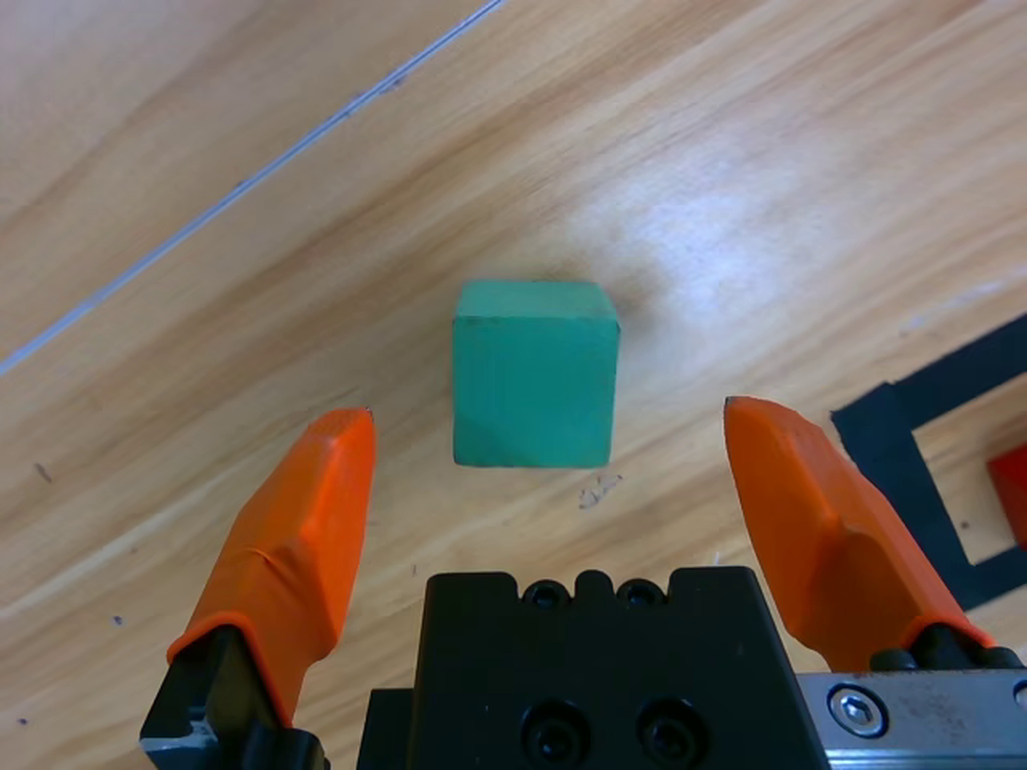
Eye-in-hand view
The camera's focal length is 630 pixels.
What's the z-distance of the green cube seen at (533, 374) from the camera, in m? The camera is 0.154 m from the green cube seen at (533, 374).
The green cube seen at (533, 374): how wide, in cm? About 3.9 cm.
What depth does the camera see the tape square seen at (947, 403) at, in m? Somewhere near 0.200 m.
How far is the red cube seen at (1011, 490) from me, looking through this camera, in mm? 204 mm from the camera.
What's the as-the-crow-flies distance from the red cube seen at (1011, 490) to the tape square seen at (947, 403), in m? 0.037 m
